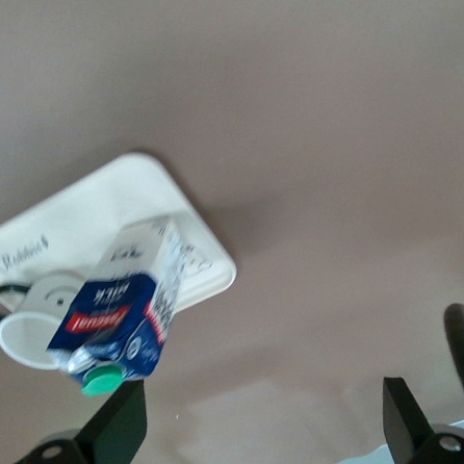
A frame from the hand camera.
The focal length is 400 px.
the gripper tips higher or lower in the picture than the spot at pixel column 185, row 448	higher
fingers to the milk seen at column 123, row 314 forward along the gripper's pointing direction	7.9 inches
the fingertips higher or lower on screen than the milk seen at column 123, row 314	lower
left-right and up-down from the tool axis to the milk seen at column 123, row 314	5.5 inches to the left and 1.3 inches down
